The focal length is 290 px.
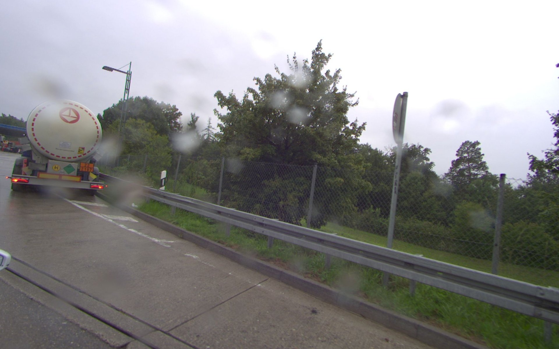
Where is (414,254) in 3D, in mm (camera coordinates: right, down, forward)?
(14715, 7664, 31643)

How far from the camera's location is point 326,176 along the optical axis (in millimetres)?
12633

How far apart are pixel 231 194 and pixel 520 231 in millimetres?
34331

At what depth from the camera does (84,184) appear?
991 centimetres

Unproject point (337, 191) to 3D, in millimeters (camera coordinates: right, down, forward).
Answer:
(2601, 416, 13131)

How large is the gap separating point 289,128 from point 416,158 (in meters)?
60.7

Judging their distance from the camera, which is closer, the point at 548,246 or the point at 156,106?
the point at 548,246

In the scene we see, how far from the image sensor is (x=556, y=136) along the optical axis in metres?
7.66

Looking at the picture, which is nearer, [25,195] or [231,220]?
[231,220]

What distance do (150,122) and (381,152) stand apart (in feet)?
151

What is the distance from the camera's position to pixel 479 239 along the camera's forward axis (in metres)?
34.2

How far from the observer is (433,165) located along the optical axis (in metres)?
66.1

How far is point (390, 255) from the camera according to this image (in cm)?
3093

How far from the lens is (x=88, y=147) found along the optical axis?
1001 cm

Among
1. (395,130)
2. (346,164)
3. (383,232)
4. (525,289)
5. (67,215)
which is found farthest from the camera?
(383,232)

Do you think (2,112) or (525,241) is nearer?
(2,112)

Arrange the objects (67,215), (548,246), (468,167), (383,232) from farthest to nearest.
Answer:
(468,167)
(383,232)
(548,246)
(67,215)

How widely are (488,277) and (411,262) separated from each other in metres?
6.65

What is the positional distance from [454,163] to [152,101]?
58869mm

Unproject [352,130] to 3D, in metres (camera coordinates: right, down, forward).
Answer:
(3.55, -2.45, 14.14)

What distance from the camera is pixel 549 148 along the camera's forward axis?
861 cm

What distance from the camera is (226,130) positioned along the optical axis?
14379 millimetres

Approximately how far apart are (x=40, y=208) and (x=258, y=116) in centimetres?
880
